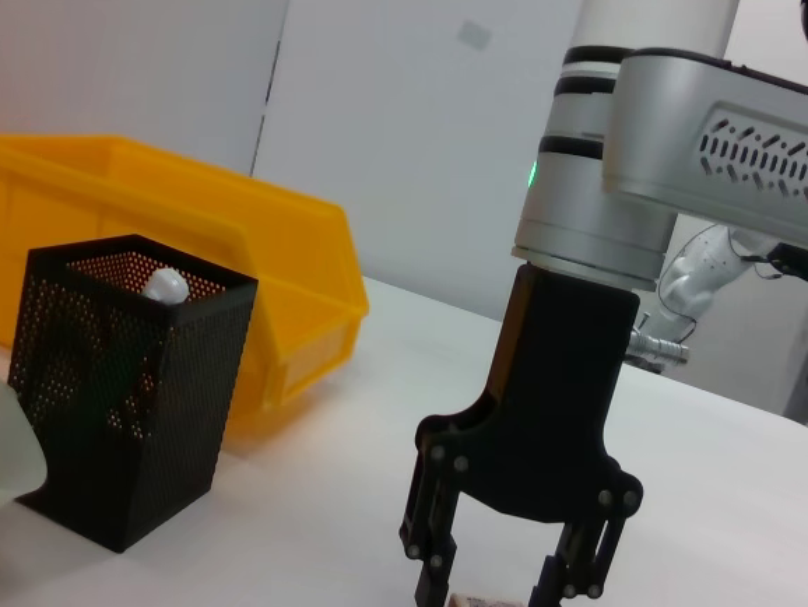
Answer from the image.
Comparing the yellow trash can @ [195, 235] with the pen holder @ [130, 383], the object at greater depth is the yellow trash can.
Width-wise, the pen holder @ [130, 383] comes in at 3.8 inches.
